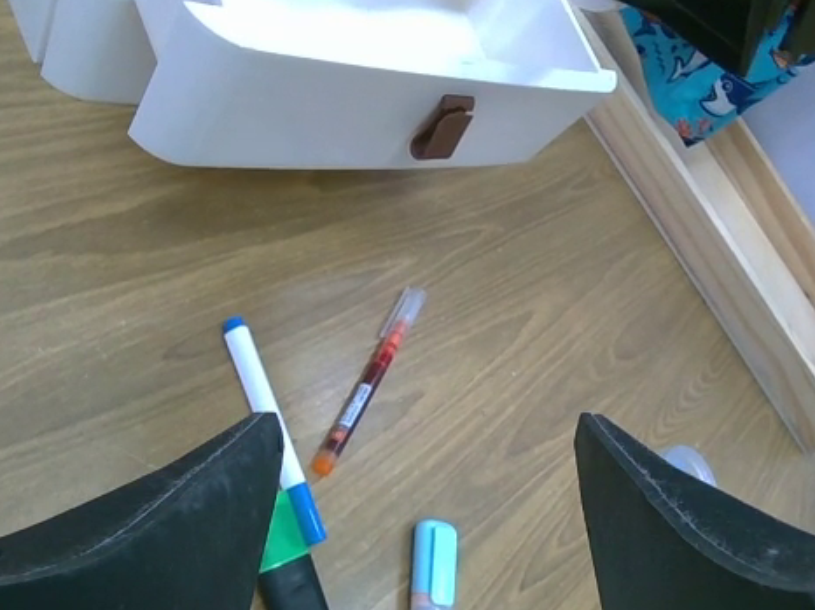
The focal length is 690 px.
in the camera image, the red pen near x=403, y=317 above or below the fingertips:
above
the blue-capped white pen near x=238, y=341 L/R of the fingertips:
left
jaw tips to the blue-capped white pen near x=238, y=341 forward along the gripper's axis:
14.5 centimetres
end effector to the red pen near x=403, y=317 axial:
20.6 centimetres
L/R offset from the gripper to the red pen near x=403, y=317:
2.6 centimetres left
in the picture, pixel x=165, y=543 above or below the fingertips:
below
